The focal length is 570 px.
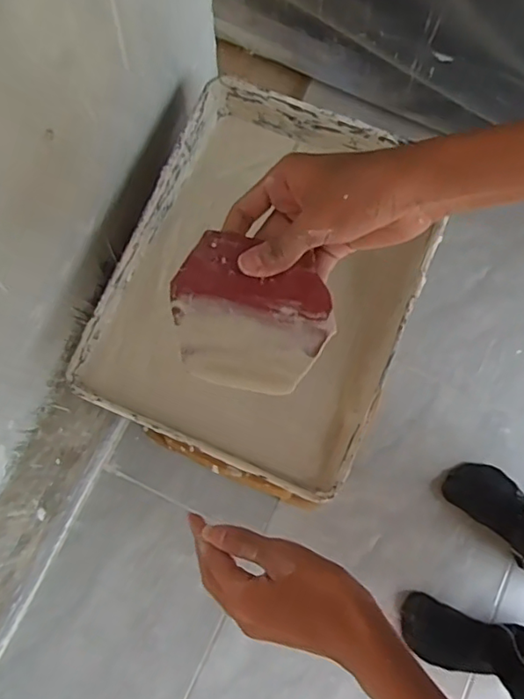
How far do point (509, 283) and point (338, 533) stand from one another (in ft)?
1.855

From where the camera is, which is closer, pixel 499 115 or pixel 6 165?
pixel 6 165

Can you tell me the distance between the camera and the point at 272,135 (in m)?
0.625

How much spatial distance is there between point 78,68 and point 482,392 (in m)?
0.848

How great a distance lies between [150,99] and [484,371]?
29.69 inches

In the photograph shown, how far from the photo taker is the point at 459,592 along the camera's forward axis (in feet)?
3.110

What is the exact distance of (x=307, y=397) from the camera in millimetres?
542

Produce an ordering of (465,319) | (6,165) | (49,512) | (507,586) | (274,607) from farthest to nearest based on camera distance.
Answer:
(465,319) → (507,586) → (49,512) → (6,165) → (274,607)

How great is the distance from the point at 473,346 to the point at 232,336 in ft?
2.670

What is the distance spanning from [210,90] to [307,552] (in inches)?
17.99

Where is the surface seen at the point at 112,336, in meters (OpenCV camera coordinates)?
(-0.144, -0.013, 0.542)

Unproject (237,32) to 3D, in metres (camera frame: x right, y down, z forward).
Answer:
(-0.048, -0.629, 1.125)

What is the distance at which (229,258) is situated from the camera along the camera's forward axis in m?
0.356

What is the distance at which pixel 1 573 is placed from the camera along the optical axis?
0.749 meters

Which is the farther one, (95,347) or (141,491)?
(141,491)

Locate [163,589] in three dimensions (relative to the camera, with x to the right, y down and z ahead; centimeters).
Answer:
(-16.8, 40.6, 95.7)

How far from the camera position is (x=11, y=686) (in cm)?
90.0

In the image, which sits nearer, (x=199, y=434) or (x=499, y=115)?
(x=199, y=434)

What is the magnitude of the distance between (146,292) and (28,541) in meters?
0.465

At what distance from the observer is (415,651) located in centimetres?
90.8

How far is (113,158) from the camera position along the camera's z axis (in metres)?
0.537

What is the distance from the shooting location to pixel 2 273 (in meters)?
0.455

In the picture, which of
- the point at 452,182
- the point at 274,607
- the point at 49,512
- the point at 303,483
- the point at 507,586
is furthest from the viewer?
the point at 507,586
